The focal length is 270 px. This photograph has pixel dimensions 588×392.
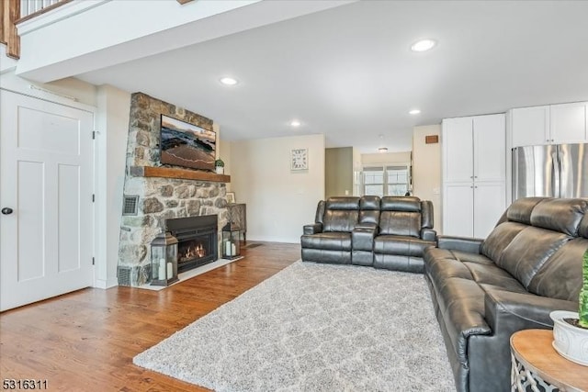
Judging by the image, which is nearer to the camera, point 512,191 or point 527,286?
point 527,286

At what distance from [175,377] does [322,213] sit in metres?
3.48

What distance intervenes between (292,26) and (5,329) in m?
3.26

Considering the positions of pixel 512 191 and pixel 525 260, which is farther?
pixel 512 191

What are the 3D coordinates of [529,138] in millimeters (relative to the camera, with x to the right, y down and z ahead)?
(3435, -844, 3988)

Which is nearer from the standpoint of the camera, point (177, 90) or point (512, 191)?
point (177, 90)

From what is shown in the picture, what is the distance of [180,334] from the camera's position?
2.03 m

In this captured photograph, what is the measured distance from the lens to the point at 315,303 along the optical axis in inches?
102

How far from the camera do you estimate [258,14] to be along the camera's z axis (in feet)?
5.24

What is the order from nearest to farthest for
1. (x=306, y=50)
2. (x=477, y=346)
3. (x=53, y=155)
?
(x=477, y=346), (x=306, y=50), (x=53, y=155)

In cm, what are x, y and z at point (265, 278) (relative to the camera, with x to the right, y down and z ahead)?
(-37, 105, 346)

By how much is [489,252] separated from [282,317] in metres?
2.01

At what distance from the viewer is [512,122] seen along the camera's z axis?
4078 mm

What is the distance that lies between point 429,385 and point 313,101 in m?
3.28

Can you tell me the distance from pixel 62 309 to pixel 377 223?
12.9 feet

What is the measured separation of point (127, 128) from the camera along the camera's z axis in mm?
3424

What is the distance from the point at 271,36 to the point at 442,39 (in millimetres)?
1381

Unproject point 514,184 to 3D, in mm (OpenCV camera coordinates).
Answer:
(3265, -176, 4043)

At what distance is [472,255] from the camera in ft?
8.71

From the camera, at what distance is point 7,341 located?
199cm

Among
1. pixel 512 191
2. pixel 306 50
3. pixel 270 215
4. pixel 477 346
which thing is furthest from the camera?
pixel 270 215

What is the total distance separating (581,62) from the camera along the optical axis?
2.65m

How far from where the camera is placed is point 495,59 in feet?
8.43
